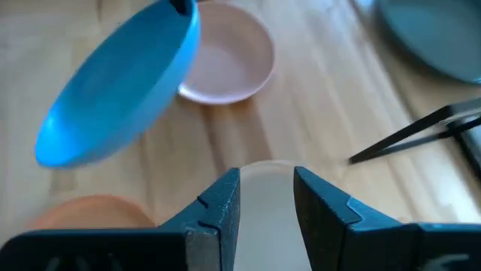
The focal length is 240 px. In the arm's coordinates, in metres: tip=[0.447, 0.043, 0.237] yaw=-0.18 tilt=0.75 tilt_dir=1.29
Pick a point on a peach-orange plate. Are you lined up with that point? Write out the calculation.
Peach-orange plate: pixel (95, 211)
Spot straight below the gripper: (236, 215)
Error right in the picture ≈ -0.181 m
Error up in the picture ≈ 0.003 m
Picture right, in the arm's axes = (cos(yaw), sin(yaw)) = (cos(-0.18), sin(-0.18)) = (0.984, -0.179)
Picture up, in the arm's axes = (-sin(yaw), cos(yaw)) = (0.179, 0.984)
Move = error right * picture right + error up * picture up = -0.181 * (0.984, -0.179) + 0.003 * (0.179, 0.984) = (-0.178, 0.035) m
New position = tip + move = (0.447, 0.043) + (-0.178, 0.035) = (0.269, 0.078) m
Length of the move = sqrt((-0.178)^2 + 0.035^2) = 0.181 m
Lined up (within 0.02 m)? 0.181 >= 0.02, so no
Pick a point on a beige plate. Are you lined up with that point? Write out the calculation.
Beige plate: pixel (231, 70)
Spot straight below the gripper: (236, 215)
Error right in the picture ≈ -0.013 m
Error up in the picture ≈ 0.233 m
Picture right, in the arm's axes = (cos(yaw), sin(yaw)) = (cos(-0.18), sin(-0.18)) = (0.984, -0.179)
Picture up, in the arm's axes = (-sin(yaw), cos(yaw)) = (0.179, 0.984)
Move = error right * picture right + error up * picture up = -0.013 * (0.984, -0.179) + 0.233 * (0.179, 0.984) = (0.029, 0.232) m
New position = tip + move = (0.447, 0.043) + (0.029, 0.232) = (0.476, 0.275) m
Length of the move = sqrt(0.029^2 + 0.232^2) = 0.234 m
Lined up (within 0.02 m)? 0.234 >= 0.02, so no
